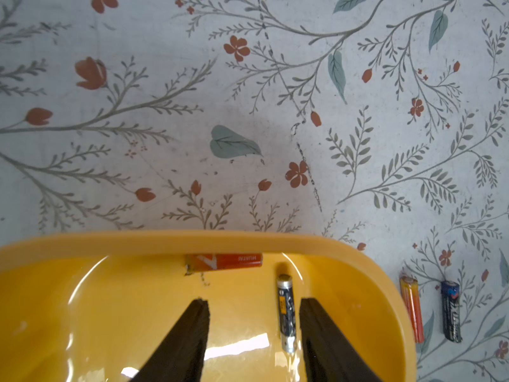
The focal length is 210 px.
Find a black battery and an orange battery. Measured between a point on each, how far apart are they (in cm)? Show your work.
Black battery: pixel (449, 287), depth ≈ 16.4 cm
Orange battery: pixel (409, 285), depth ≈ 15.5 cm
Difference in the image plane ≈ 3.8 cm
Depth difference = 16.4 - 15.5 = 0.9 cm
Total distance = sqrt(difference in the image plane^2 + depth difference^2) = sqrt(3.8^2 + 0.9^2) = 3.9 cm
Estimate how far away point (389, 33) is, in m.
0.150
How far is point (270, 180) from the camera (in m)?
0.134
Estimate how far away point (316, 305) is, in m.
0.089
